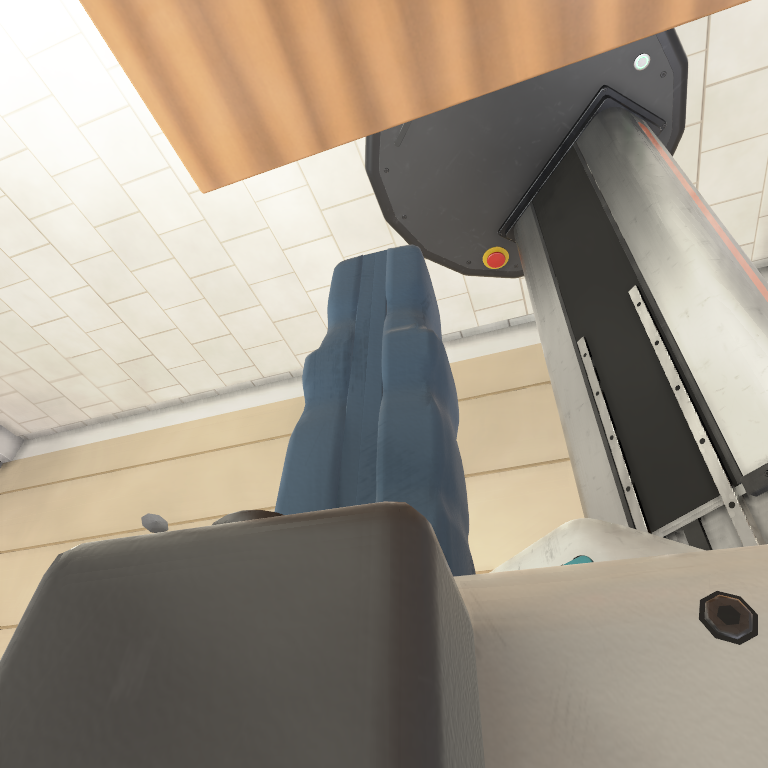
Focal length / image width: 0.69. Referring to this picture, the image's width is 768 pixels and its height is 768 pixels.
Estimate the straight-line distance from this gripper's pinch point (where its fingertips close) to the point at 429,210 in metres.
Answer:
0.844

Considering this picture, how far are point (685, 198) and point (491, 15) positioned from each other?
17.15 inches

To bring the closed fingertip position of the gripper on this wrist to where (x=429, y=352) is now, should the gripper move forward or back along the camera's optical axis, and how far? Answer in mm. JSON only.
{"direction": "back", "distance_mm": 39}

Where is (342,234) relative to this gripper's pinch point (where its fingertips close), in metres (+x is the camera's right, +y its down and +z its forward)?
(-0.098, -0.322, 1.108)

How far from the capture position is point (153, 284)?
1366 mm

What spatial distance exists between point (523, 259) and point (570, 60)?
586 mm

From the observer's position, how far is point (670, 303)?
1.755ft

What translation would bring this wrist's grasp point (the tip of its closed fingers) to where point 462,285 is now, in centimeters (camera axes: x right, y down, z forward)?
(19.4, -22.1, 120.4)

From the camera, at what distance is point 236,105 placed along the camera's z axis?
305mm

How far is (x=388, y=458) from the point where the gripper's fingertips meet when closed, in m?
0.065

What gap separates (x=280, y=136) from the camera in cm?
31.7

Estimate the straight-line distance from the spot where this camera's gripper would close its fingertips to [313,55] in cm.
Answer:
21.6

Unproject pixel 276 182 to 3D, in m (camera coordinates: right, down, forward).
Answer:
(-0.231, -0.433, 1.155)

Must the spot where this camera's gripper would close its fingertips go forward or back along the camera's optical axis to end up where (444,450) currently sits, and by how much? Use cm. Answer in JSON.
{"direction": "back", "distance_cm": 5.4}

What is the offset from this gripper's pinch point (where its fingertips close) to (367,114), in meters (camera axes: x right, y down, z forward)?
(-0.012, -0.129, 0.171)

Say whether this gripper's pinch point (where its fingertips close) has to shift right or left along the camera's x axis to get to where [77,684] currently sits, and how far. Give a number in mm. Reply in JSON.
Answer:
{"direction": "left", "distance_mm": 21}

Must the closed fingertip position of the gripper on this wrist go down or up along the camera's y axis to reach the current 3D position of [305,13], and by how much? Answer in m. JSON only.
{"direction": "up", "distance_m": 0.163}

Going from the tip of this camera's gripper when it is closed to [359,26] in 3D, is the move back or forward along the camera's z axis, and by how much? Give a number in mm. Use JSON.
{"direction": "forward", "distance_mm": 140}

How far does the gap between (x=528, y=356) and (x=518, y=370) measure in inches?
1.97

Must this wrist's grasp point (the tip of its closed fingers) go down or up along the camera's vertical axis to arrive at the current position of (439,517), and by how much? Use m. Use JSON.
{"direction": "down", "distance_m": 0.042}
